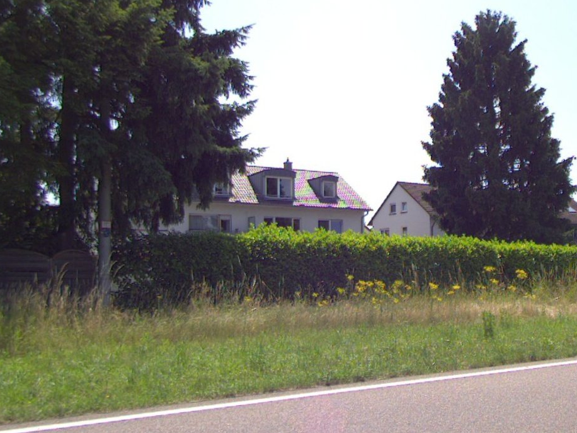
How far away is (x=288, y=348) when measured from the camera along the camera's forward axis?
28.3 ft

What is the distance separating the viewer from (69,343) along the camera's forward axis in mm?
9150

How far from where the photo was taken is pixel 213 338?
959 cm

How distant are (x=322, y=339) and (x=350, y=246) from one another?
1021 cm

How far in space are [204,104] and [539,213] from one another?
23.2 meters

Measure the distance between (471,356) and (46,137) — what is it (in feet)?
51.1

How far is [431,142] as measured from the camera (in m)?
33.7

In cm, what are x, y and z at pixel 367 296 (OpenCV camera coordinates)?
(166, 160, 1276)

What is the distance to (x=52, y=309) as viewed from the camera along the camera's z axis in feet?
33.1

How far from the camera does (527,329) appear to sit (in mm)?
10657

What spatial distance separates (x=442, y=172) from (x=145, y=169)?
2317 cm

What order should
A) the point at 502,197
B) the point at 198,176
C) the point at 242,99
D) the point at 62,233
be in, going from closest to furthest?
1. the point at 62,233
2. the point at 198,176
3. the point at 242,99
4. the point at 502,197

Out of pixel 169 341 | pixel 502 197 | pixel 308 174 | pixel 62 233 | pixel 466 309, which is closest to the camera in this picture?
pixel 169 341

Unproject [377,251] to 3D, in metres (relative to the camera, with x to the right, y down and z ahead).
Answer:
(2.95, 1.12, 20.13)

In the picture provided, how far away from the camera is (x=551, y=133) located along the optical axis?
111ft

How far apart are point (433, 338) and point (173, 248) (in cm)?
940

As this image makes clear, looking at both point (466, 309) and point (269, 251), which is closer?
point (466, 309)

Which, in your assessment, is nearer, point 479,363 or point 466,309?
point 479,363

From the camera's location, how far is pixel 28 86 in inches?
519

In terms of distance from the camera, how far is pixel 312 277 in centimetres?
1891

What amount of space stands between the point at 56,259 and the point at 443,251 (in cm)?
1236

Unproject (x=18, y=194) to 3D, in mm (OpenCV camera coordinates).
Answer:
(-5798, -446, 14054)

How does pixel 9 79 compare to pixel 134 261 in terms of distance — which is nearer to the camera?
pixel 9 79
